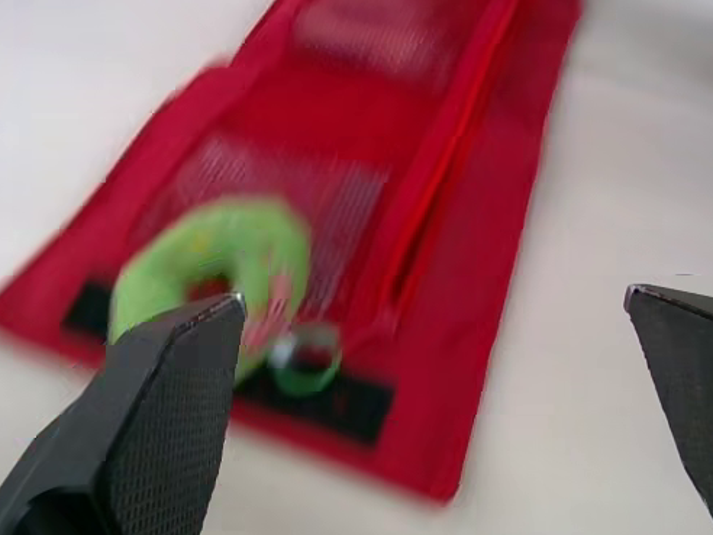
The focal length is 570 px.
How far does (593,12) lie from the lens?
344mm

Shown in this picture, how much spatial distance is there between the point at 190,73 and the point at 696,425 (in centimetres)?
29.2

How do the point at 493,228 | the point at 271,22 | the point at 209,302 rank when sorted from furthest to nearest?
the point at 271,22 → the point at 493,228 → the point at 209,302

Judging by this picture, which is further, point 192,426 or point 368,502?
point 368,502

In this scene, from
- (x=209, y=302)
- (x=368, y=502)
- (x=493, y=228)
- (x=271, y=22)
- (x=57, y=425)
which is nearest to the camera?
(x=57, y=425)

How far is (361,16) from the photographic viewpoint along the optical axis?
0.322m

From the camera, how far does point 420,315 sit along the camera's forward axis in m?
0.204

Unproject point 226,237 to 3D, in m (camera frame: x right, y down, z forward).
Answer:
(-0.044, -0.010, 0.197)

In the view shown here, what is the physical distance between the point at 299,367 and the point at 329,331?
17 millimetres

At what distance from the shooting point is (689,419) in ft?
0.267

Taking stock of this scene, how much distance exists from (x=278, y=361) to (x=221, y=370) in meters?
0.101

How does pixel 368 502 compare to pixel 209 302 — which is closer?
pixel 209 302

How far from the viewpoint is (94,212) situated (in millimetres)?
234

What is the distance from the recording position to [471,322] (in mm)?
205

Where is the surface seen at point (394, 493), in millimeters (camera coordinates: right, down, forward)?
(12, 68, 170)

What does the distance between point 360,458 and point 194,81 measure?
0.205 m

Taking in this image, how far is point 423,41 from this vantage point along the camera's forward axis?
309 millimetres

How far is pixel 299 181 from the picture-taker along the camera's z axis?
0.793ft

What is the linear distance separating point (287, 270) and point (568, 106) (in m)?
0.184

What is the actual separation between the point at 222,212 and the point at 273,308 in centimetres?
4.2

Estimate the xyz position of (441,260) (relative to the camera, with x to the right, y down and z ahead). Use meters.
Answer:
(0.033, -0.003, 0.220)

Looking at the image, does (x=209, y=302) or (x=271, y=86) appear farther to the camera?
(x=271, y=86)

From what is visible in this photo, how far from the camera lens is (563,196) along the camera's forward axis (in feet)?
0.813
